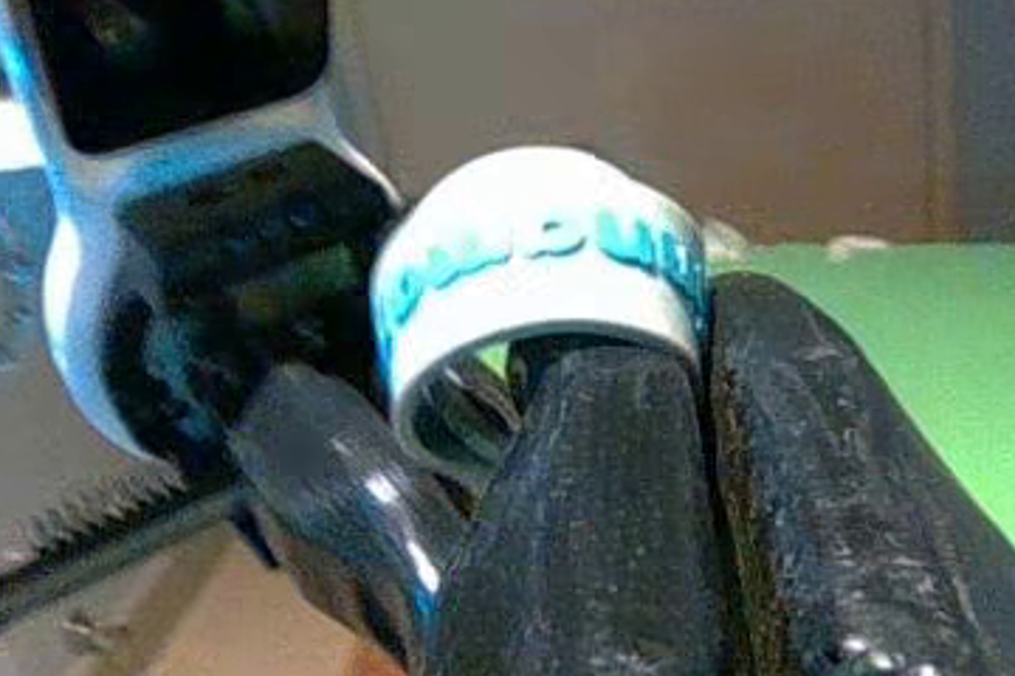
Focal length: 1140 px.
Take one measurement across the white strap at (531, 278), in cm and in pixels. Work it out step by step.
Physical size ≈ 3.0 cm
Endpoints: (373, 329), (696, 226)
Apparent size = √((696 - 373)² + (329 - 226)²) = 339 px
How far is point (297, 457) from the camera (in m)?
0.129
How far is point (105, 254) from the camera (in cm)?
17.2
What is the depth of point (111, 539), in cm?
16.5
